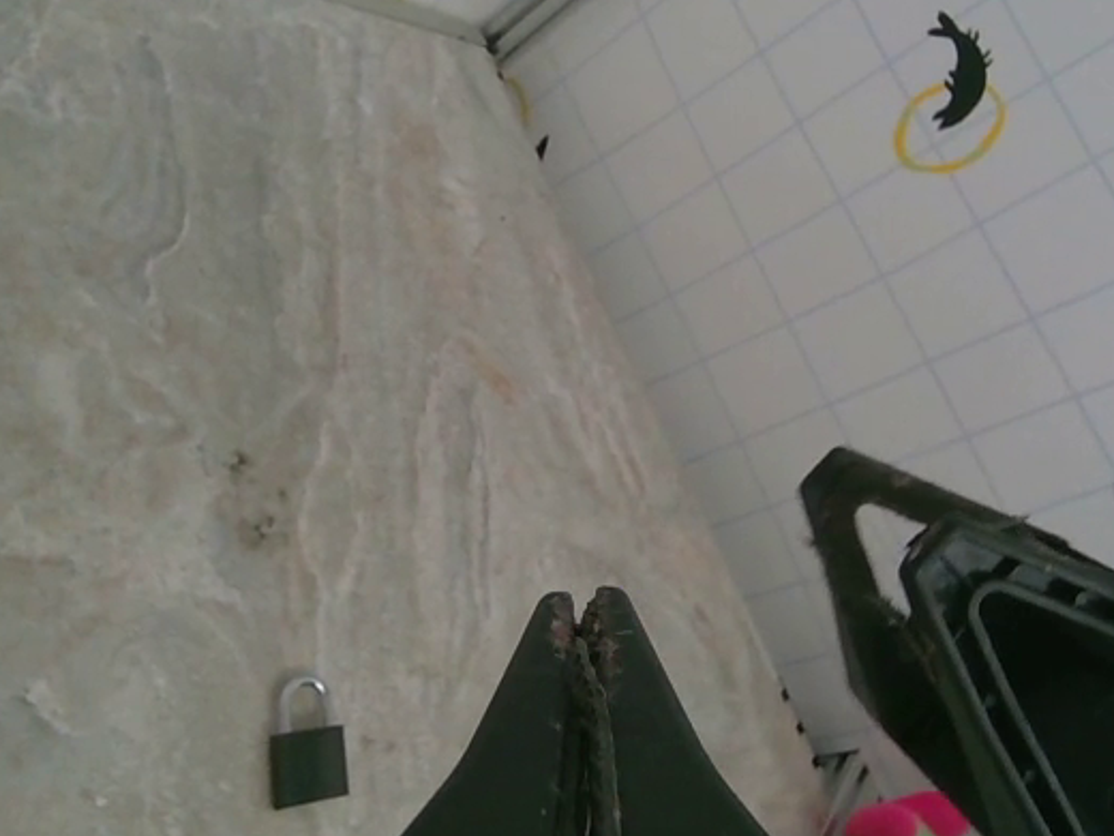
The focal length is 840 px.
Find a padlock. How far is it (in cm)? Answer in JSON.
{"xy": [307, 764], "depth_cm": 34.4}
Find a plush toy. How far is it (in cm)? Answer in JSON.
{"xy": [907, 828], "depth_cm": 60.8}
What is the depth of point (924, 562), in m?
0.151
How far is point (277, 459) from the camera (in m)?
0.407
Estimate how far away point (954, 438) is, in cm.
65.9
